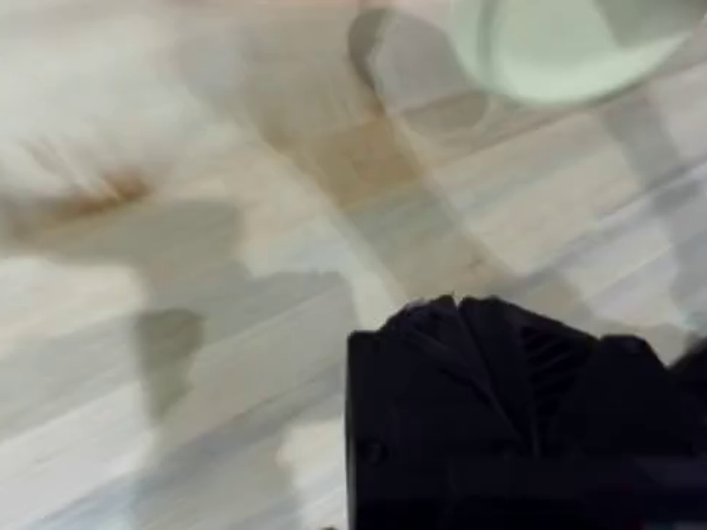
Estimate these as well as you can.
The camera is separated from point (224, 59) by 31 cm.
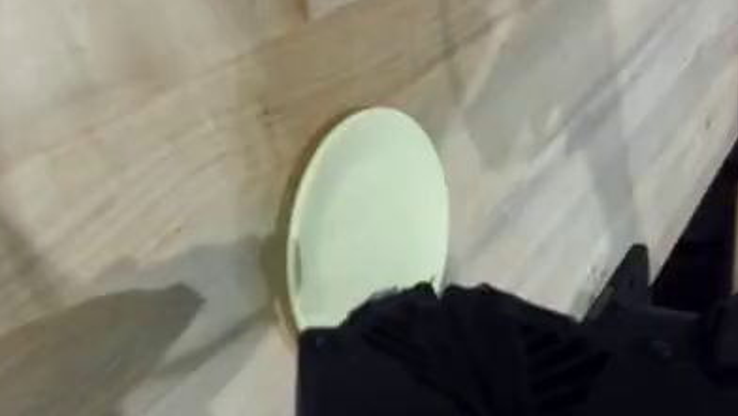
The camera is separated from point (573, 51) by 48 cm.
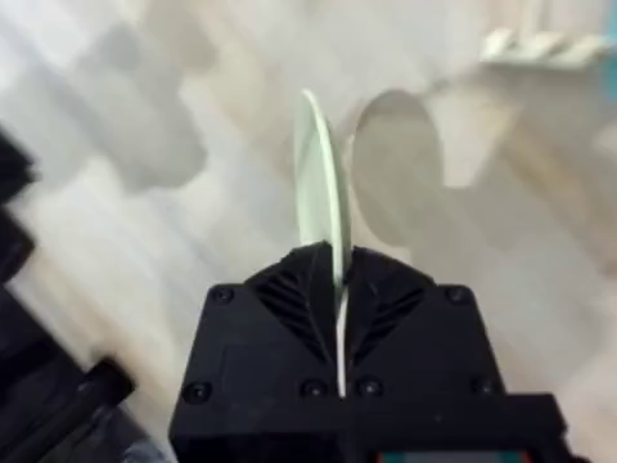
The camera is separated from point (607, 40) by 28 cm.
